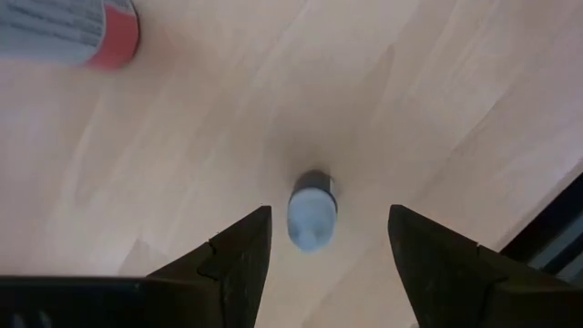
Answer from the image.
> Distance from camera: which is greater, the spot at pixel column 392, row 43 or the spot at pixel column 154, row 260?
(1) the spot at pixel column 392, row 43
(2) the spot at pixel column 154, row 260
2
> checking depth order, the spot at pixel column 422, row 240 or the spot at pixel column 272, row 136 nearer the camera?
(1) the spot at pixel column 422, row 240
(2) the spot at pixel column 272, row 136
1
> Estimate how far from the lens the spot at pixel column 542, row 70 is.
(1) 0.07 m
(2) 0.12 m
2
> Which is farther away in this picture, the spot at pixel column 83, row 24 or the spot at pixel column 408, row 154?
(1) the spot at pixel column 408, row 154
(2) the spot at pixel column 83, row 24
1
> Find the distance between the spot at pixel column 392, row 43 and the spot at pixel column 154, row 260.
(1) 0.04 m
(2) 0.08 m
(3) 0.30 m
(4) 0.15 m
4
